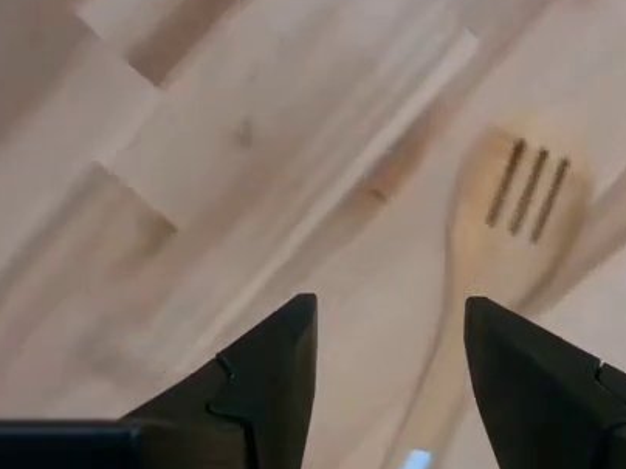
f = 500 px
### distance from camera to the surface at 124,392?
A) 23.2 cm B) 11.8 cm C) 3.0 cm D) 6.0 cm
A) 23.2 cm

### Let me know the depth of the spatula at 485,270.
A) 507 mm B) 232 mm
B) 232 mm

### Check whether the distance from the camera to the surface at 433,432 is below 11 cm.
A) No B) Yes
A) No

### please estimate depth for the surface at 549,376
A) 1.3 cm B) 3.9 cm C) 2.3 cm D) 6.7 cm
D) 6.7 cm

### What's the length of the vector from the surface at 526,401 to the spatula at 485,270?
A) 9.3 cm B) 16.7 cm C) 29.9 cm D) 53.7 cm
B) 16.7 cm

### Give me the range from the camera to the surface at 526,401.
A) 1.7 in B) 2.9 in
B) 2.9 in

